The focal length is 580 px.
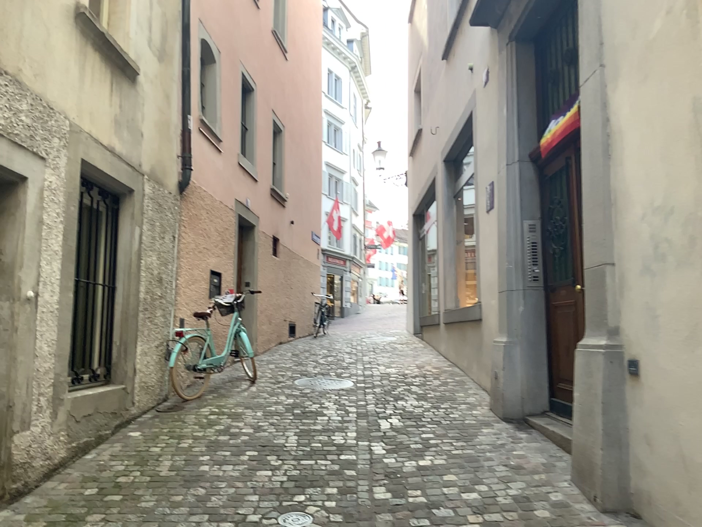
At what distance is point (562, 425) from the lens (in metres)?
4.53

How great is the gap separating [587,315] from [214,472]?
2.56 meters

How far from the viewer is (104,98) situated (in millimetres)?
4527

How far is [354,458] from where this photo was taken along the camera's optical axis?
4098 millimetres

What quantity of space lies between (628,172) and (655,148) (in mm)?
338

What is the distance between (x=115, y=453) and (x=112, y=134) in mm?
2457

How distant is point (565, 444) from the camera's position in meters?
4.22

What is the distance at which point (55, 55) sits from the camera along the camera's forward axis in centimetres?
377

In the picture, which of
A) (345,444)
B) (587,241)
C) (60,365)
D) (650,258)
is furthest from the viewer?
(345,444)

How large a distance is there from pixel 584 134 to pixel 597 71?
375 mm

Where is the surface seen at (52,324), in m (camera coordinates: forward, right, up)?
(3.78, -1.89, -0.39)

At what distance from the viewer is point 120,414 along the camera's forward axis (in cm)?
490

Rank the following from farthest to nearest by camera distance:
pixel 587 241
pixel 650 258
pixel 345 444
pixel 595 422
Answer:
pixel 345 444
pixel 587 241
pixel 595 422
pixel 650 258

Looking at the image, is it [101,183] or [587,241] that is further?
[101,183]

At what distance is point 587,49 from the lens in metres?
3.70

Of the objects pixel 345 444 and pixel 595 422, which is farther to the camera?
pixel 345 444

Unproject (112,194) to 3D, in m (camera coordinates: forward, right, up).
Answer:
(4.82, -1.92, 0.57)

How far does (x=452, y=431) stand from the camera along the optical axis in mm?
4684

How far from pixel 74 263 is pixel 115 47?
1.81 metres

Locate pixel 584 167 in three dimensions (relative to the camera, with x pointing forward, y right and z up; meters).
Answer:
(3.66, 1.49, 0.60)

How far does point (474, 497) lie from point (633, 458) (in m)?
0.88

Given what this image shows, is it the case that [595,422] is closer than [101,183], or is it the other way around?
[595,422]

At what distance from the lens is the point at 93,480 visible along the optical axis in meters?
3.67
